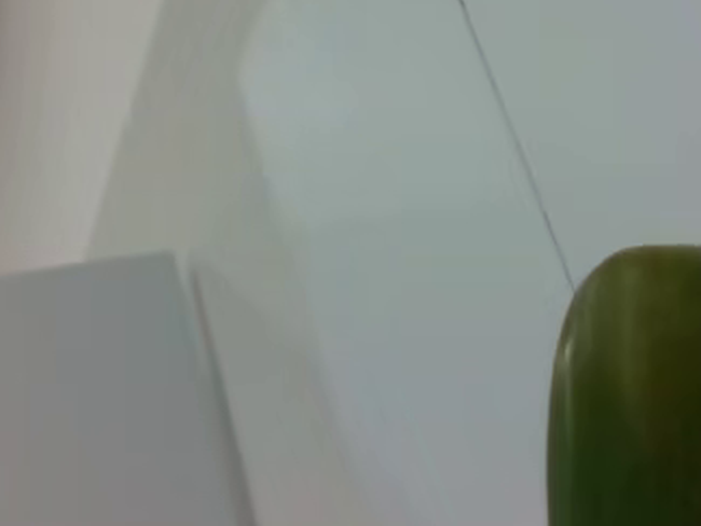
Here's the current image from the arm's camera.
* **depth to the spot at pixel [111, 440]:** 135.3 centimetres
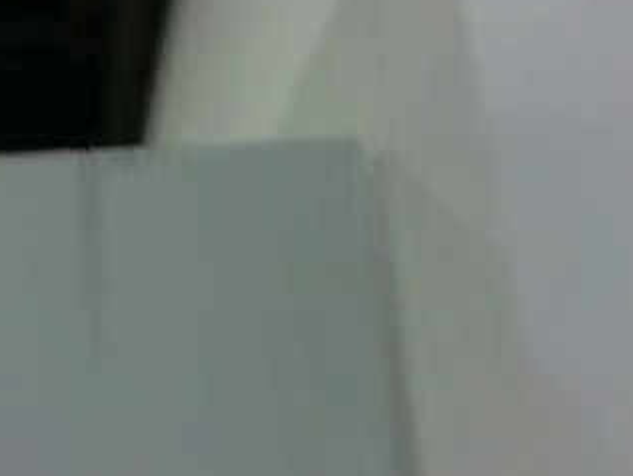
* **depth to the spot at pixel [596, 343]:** 86.7 centimetres
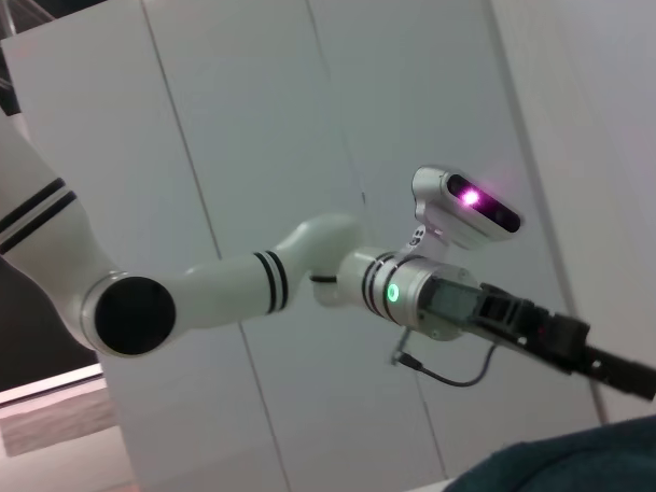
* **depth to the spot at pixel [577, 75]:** 92.8 centimetres
